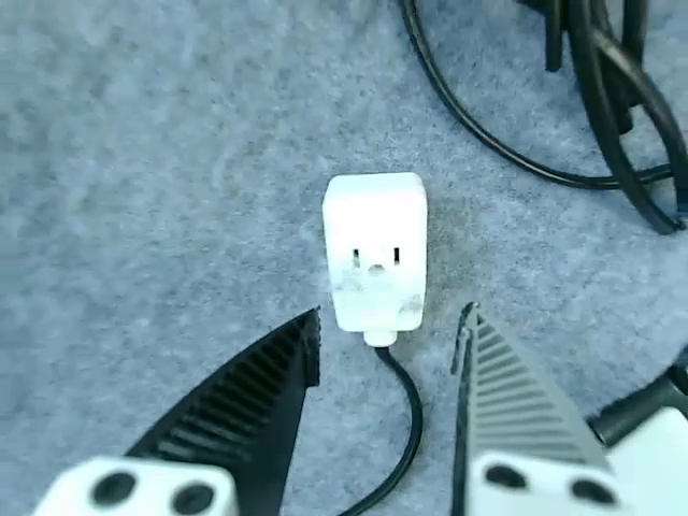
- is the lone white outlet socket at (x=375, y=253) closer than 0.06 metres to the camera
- no
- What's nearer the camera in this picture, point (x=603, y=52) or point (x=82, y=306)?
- point (x=603, y=52)
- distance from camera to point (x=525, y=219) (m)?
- 0.157 metres
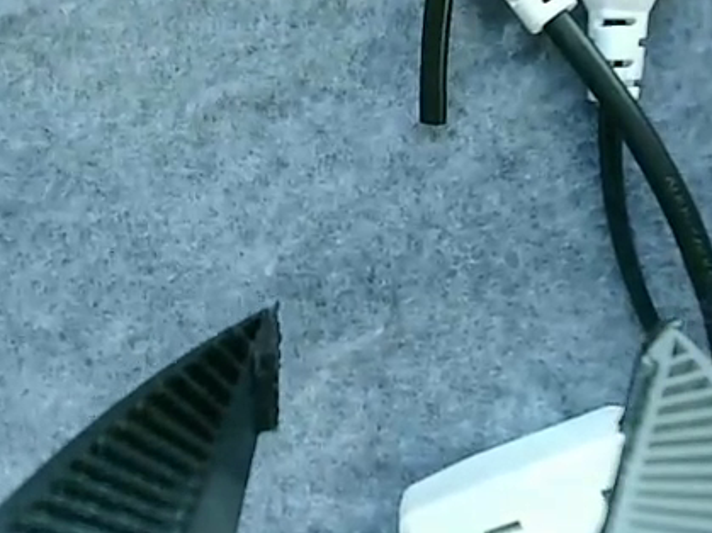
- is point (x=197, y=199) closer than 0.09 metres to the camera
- no
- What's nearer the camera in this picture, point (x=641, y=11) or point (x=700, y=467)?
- point (x=700, y=467)
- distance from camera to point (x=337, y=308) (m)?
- 0.159 metres
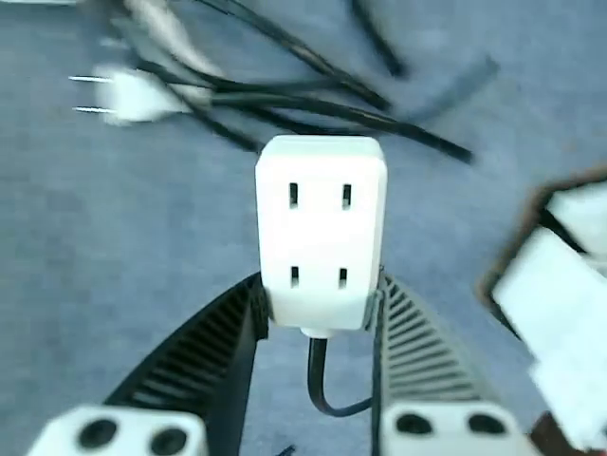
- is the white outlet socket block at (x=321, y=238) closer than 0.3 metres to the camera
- yes
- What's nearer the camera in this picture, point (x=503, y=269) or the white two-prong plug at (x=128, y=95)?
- the white two-prong plug at (x=128, y=95)
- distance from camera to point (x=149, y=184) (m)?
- 0.203 metres
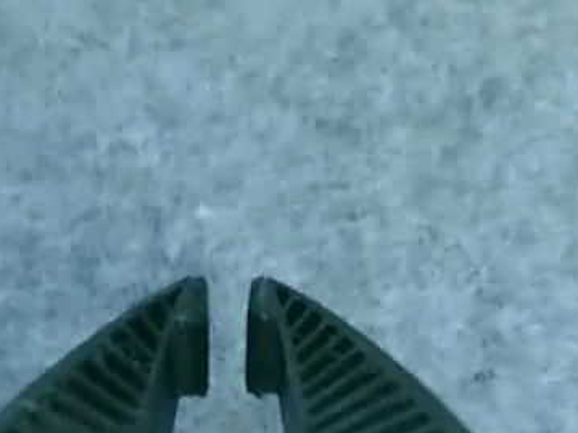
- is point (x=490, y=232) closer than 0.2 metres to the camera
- yes
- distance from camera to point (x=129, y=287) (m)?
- 0.143 metres
